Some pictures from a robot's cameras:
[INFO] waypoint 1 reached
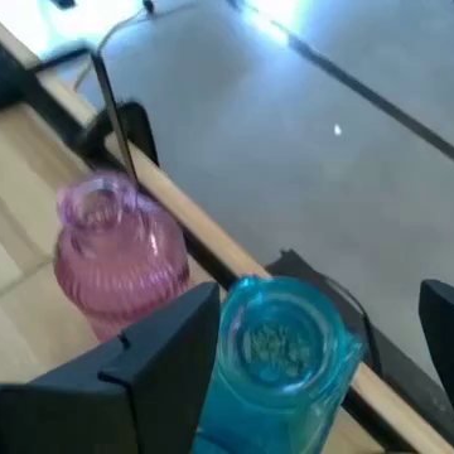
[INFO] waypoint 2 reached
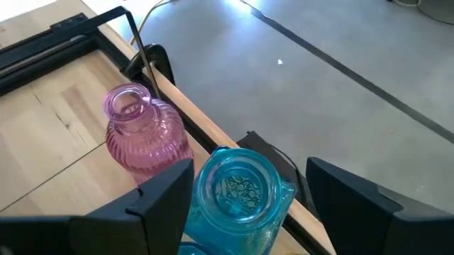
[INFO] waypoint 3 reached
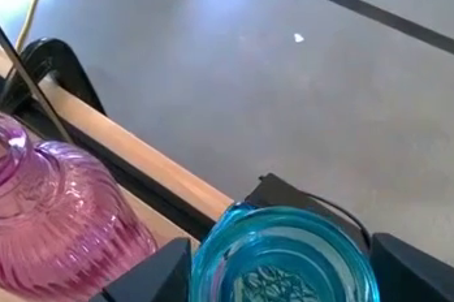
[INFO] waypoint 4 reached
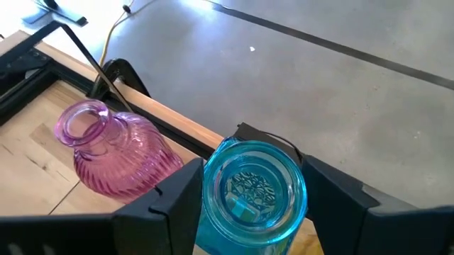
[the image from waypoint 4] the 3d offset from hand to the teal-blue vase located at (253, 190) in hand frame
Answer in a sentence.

In the end effector's own frame, reaching the teal-blue vase located at (253, 190) takes a move of 0.0 in left, 0.3 in down and 0.3 in back.

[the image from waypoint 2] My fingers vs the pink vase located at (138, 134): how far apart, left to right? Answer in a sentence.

Relative to the jaws, the side-to-side position of the pink vase located at (138, 134) is 3.0 in left.

